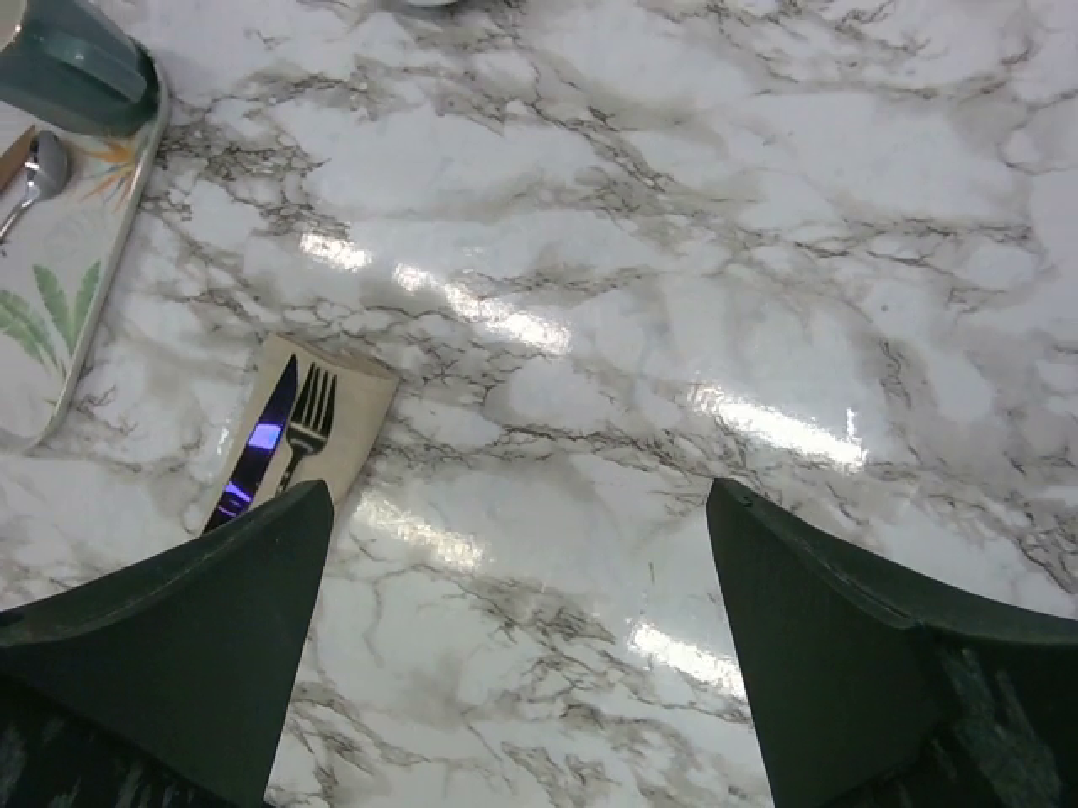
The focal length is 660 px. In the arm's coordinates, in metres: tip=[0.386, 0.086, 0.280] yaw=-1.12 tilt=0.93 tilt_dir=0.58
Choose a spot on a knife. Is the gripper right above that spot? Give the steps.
Knife: pixel (263, 438)
Going straight down, the gripper lands at: (605, 460)
Offset right in the picture ≈ -0.218 m
Offset up in the picture ≈ 0.016 m
Picture right, in the arm's axes = (cos(yaw), sin(yaw)) = (cos(-1.12), sin(-1.12)) = (0.436, -0.900)
Picture up, in the arm's axes = (-sin(yaw), cos(yaw)) = (0.900, 0.436)
Move = offset right · picture right + offset up · picture up = -0.218 · (0.436, -0.900) + 0.016 · (0.900, 0.436) = (-0.081, 0.203) m
Target = tip + move = (0.386, 0.086) + (-0.081, 0.203) = (0.305, 0.289) m
Length of the move = √((-0.081)² + 0.203²) = 0.219 m
Lined up (within 0.02 m)? 0.219 ≥ 0.02, so no
